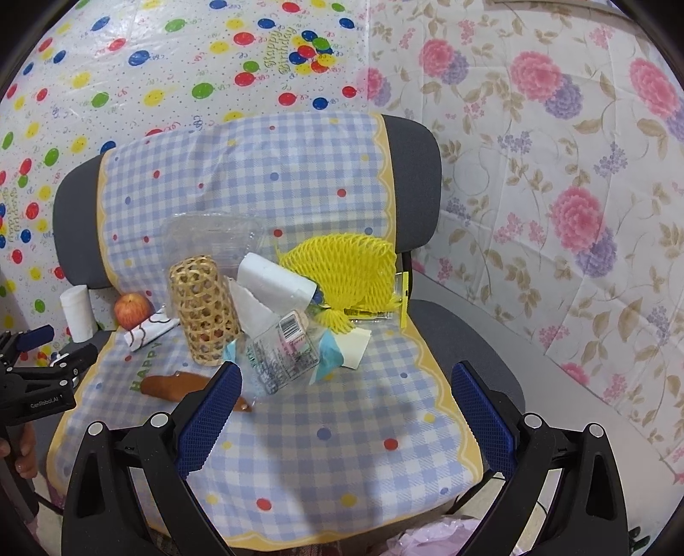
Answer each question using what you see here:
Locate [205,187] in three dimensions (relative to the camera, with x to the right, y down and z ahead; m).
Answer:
(-0.229, -0.170, 0.366)

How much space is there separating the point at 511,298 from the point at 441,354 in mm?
247

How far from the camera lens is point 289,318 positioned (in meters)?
0.289

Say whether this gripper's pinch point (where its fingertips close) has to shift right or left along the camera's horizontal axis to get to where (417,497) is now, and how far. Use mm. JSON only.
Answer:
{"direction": "right", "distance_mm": 72}

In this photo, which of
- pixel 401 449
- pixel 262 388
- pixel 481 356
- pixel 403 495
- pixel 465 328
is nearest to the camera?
pixel 403 495

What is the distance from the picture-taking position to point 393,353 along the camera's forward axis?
371 millimetres

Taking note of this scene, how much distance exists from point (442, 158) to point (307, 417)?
57.8 cm

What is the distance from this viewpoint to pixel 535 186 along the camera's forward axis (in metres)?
0.360

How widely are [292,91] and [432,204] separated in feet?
1.537

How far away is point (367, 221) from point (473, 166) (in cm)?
26.8

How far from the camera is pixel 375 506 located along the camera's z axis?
19.2 centimetres

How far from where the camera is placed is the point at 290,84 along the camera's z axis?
1.689ft

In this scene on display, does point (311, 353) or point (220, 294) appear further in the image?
point (220, 294)

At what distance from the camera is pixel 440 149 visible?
0.515m

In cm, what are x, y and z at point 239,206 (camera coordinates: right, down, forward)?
(-17.5, -14.1, 39.7)

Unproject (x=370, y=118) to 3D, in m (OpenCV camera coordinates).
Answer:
(0.047, -0.320, 0.411)

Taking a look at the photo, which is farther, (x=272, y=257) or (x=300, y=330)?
(x=272, y=257)

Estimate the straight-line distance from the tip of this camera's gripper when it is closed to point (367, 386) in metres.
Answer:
0.208

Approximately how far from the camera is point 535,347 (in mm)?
436

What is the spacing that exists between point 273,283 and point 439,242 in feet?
1.434

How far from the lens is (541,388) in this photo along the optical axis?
0.431 m

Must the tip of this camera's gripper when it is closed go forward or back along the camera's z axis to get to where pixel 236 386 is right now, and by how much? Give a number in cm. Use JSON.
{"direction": "back", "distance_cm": 2.8}

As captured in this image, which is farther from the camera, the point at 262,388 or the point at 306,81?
the point at 306,81

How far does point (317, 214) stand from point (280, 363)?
0.265 meters

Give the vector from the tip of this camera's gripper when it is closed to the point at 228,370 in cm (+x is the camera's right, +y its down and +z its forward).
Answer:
(-4.8, -0.5, -3.3)

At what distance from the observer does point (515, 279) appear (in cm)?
45.4

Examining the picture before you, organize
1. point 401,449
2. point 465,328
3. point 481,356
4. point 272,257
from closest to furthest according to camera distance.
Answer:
1. point 401,449
2. point 481,356
3. point 465,328
4. point 272,257
